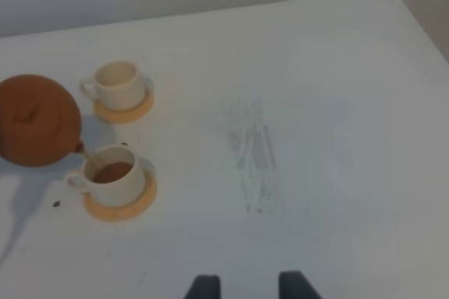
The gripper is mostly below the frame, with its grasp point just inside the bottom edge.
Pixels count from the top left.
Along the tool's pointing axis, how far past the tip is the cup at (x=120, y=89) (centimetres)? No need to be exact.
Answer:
Around 39 cm forward.
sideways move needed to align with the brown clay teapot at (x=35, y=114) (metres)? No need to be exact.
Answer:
My estimate is 0.15 m to the left.
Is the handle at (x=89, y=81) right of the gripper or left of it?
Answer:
Left!
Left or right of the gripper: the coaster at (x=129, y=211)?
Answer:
Left, I think.
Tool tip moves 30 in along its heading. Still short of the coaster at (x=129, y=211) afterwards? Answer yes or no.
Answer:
No.
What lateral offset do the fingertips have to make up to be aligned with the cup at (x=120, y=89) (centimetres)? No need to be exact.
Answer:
It's 12 cm to the left.
